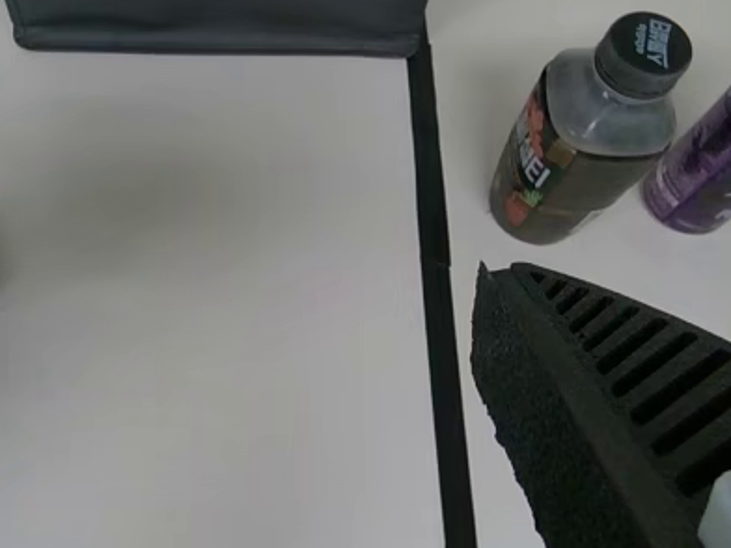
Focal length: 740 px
(1) From where the camera stands, is the spot at 426,86 or the spot at 364,371 closer?
Solution: spot at 364,371
(2) depth from camera for the spot at 528,47
In centimetres, please. A rough figure will do.
Solution: 57
(3) Depth estimate for the spot at 450,297, please. In centimetres, please. A rough figure will do.
Solution: 48
(4) Can you see whether the spot at 358,345 or the spot at 612,336 is farther from the camera?
Solution: spot at 358,345
(5) Distance of the spot at 491,51 from the lens, in centimetres? A rough figure will do.
Solution: 56
(6) In three-dimensional space, how far apart are the spot at 364,371 and the spot at 426,86, in centimetres? A rough figure will do.
Solution: 22
